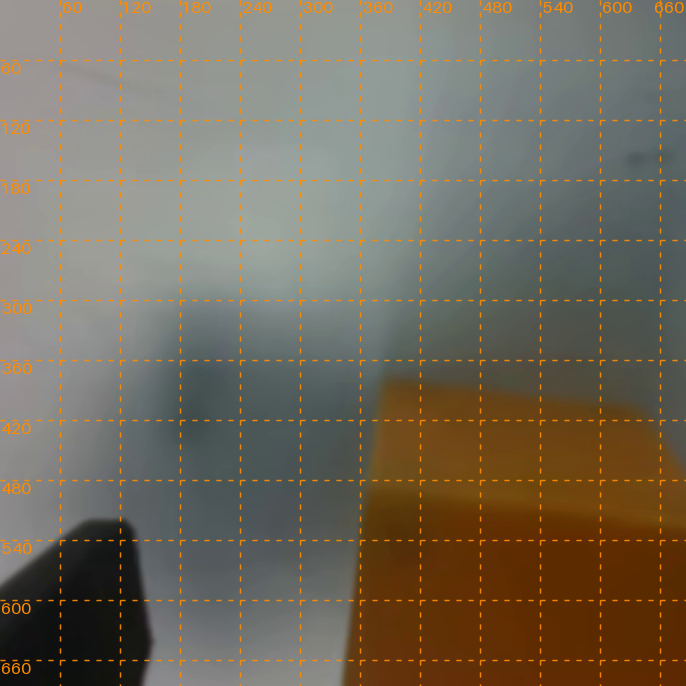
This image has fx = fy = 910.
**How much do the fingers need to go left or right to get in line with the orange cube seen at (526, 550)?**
Centering the tool tip on the orange cube seen at (526, 550) calls for a sideways translation of 0.6 cm to the right.

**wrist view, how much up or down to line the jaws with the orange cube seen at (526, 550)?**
In the wrist camera image, the vertical offset of the orange cube seen at (526, 550) from the gripper's pointing line is 1.8 cm up.

